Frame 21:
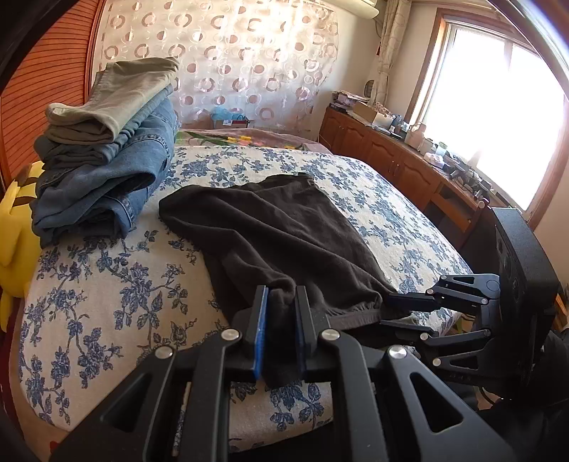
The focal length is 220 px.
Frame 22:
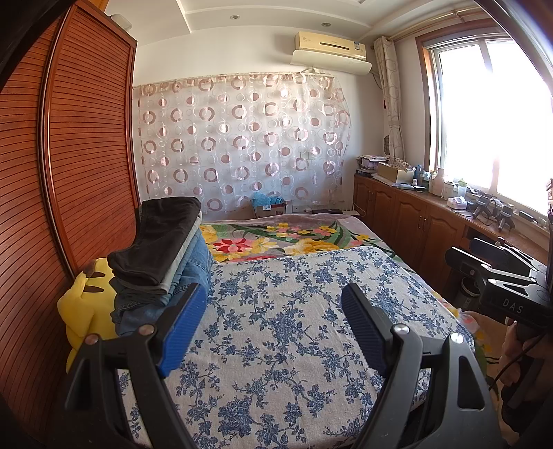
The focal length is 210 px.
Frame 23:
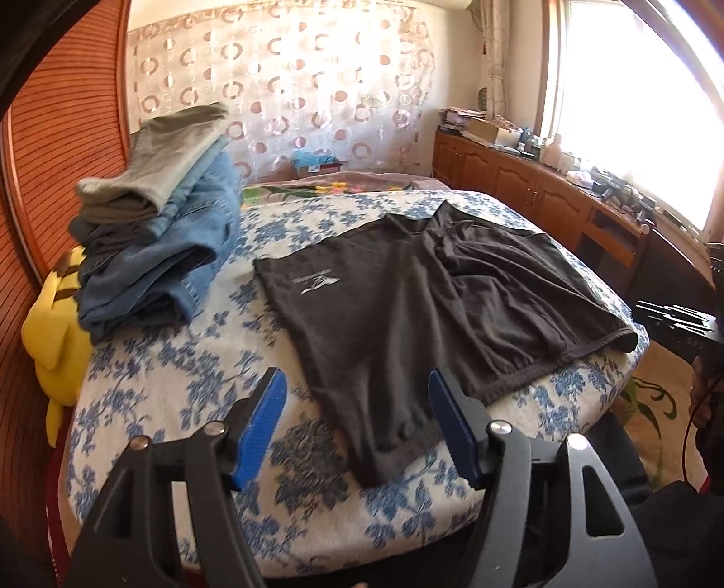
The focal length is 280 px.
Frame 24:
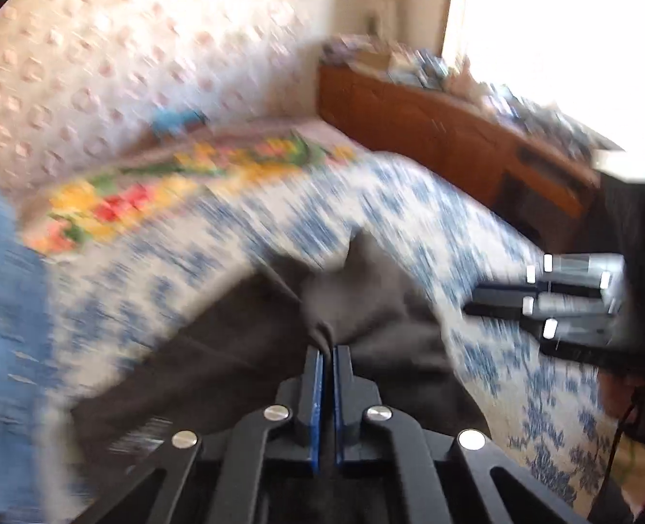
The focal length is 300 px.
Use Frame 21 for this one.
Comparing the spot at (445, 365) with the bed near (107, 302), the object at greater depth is the bed near (107, 302).
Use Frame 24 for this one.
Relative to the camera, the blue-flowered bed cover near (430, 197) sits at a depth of 38.7cm.
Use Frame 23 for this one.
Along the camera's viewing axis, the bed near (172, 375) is 18.5cm out.
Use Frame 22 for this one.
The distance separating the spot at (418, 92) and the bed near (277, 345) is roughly 236.8cm.
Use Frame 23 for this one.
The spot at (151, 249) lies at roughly 16.9cm from the camera.
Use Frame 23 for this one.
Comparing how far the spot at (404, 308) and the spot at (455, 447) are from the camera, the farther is the spot at (404, 308).
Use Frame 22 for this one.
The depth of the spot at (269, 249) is 122.1cm.
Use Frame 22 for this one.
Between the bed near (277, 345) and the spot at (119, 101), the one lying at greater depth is the spot at (119, 101).
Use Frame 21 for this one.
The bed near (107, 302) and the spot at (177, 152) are 32.9cm apart.
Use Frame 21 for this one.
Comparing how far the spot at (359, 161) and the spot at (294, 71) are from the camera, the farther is the spot at (294, 71).
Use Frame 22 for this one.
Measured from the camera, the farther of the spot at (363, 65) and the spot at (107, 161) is the spot at (363, 65).
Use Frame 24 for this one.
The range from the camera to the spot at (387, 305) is 19.1cm.
